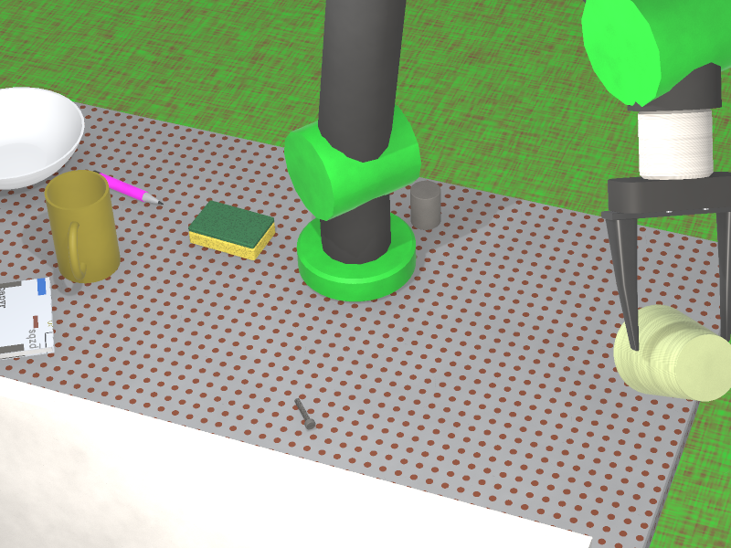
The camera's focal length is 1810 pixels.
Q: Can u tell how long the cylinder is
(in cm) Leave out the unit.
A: 6
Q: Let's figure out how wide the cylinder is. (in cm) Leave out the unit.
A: 3
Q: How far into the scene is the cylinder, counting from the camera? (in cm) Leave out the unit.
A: 211
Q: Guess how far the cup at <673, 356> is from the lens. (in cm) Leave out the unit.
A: 151
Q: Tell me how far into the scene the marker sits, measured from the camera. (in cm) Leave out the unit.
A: 220
